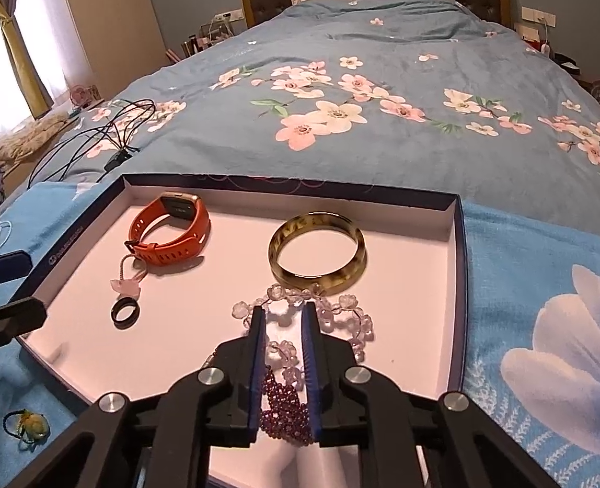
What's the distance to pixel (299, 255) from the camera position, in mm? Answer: 210 mm
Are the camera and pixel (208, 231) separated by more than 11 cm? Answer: yep
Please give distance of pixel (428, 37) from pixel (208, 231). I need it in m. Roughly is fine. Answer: 1.36 m
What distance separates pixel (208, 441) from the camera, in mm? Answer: 62 mm
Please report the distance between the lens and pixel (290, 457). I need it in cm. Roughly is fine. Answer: 12 cm
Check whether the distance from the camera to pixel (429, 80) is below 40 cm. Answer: nope
